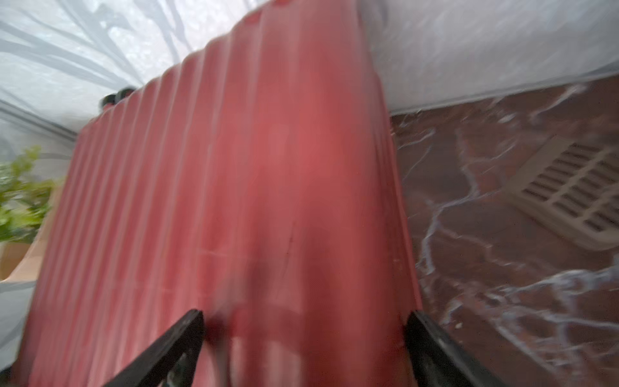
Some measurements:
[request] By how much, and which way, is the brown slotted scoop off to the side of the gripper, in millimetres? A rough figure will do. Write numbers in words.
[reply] Right two hundred sixty-four millimetres.
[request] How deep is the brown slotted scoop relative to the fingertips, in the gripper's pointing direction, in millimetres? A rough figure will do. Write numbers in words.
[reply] One hundred forty-seven millimetres.
